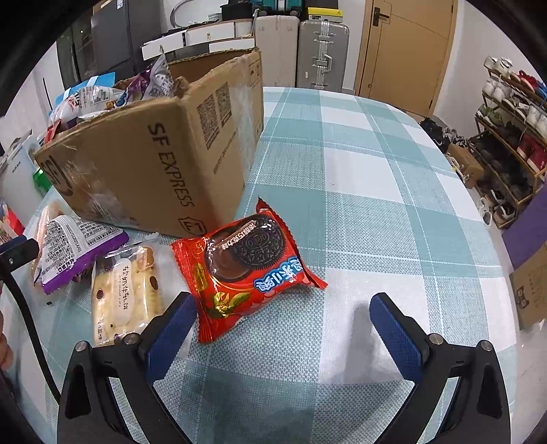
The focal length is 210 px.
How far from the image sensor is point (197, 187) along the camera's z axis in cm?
9.3

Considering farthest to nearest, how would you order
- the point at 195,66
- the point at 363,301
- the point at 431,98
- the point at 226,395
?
the point at 431,98 > the point at 195,66 > the point at 363,301 > the point at 226,395

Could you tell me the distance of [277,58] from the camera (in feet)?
3.711

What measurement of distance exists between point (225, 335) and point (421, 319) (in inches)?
4.88

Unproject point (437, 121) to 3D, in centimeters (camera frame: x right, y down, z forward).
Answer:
(167.5, -124.9, 156.4)

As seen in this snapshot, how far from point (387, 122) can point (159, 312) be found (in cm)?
39.4

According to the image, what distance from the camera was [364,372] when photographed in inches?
3.64

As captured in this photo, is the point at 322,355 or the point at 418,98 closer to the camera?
the point at 322,355

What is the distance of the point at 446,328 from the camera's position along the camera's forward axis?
0.102 m

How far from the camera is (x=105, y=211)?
11.4 centimetres

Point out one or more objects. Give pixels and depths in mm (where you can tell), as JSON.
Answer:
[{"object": "purple-and-silver packet", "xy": [75, 246]}, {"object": "shoe rack", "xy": [513, 130]}, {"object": "cardboard box", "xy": [153, 160], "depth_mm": 78}, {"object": "cream pastry pack", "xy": [126, 293], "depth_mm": 97}, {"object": "red cookie packet", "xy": [245, 266], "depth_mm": 100}]

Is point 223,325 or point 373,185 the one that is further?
point 373,185

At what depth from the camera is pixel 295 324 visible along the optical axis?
0.363 ft

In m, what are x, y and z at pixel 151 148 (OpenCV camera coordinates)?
(-0.058, -0.039, 0.073)

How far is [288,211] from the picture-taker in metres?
0.159

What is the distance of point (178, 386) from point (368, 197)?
19.9cm

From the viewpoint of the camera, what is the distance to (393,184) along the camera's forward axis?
0.184m

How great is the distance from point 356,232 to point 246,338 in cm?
10.5
